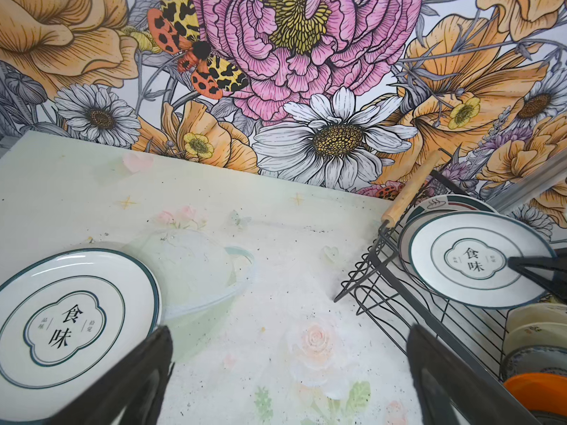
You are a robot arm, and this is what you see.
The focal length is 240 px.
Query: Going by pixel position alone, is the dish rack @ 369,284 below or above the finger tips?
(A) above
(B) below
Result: A
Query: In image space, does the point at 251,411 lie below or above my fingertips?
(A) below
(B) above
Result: A
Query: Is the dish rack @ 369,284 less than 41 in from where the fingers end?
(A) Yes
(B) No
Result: A
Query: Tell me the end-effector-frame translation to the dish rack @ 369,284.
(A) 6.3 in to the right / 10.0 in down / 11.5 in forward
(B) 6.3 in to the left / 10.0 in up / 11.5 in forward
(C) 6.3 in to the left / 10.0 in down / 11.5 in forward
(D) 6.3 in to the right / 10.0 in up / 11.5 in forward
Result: A
